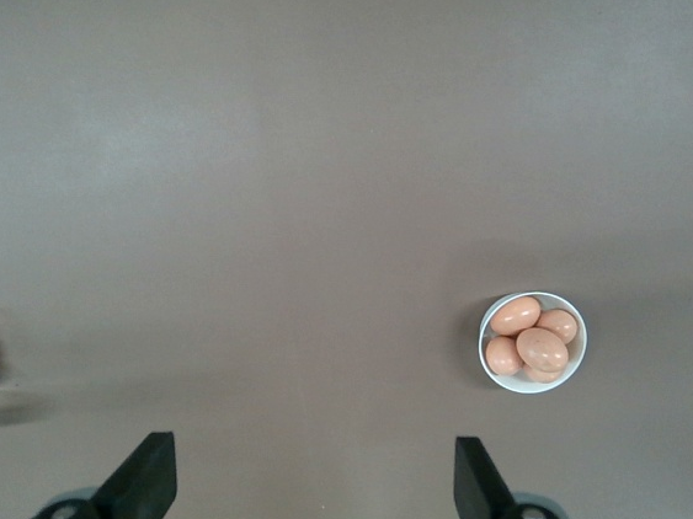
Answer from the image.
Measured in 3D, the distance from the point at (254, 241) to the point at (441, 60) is 29.0cm.
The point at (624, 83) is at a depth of 51.3cm.
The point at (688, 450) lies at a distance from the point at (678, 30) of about 49.9cm.
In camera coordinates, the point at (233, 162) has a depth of 54.6cm.
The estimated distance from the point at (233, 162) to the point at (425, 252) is 24.3cm.
